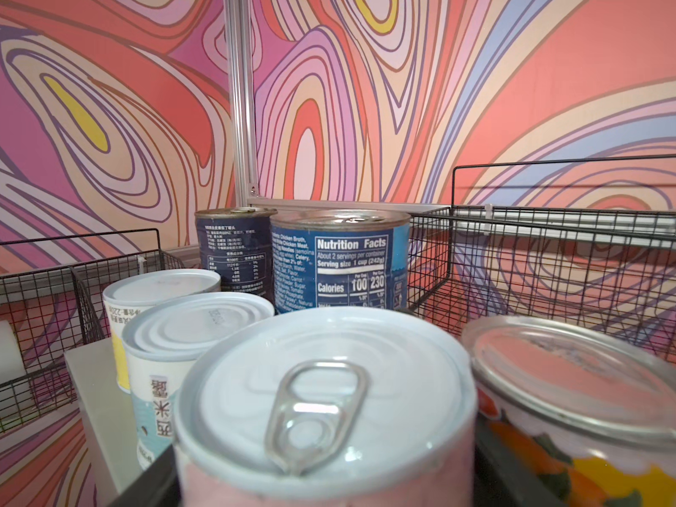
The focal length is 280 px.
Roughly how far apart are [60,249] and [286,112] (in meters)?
0.416

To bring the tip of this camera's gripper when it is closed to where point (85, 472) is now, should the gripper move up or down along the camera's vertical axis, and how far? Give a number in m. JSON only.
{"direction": "down", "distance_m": 0.283}

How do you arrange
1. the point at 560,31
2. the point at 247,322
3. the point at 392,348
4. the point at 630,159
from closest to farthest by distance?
the point at 392,348, the point at 247,322, the point at 630,159, the point at 560,31

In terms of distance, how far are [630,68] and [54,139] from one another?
27.08 inches

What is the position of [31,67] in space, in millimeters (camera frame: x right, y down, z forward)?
(-396, -226, 362)

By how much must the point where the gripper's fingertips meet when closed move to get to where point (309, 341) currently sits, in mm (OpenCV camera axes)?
(-8, -22, 2)

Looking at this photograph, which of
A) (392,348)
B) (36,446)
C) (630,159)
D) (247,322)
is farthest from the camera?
(36,446)

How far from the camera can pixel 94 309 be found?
0.419 m

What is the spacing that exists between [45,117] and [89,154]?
0.058 meters

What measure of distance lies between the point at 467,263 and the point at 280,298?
0.318 meters

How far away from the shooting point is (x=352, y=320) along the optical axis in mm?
106

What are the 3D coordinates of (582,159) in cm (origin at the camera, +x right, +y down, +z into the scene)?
(24.4, -8.7, 28.5)

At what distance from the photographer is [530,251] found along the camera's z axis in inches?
13.87

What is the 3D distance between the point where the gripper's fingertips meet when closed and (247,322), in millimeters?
78

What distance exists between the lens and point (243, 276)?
24.6 cm

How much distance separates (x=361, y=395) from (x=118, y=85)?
0.572 metres

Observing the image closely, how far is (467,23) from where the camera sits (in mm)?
361

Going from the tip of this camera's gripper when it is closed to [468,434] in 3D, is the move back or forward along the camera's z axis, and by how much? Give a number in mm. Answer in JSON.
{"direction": "back", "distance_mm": 30}

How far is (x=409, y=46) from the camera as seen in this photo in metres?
0.406

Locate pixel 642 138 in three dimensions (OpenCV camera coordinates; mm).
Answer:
(305, -107, 286)

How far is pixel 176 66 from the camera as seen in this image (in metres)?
0.497

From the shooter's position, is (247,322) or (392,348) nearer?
(392,348)

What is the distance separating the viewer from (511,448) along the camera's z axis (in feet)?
0.249

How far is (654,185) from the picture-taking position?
0.286 m

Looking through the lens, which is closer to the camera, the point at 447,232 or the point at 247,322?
the point at 247,322

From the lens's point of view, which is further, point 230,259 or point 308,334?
point 230,259

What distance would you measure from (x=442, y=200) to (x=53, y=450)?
26.49 inches
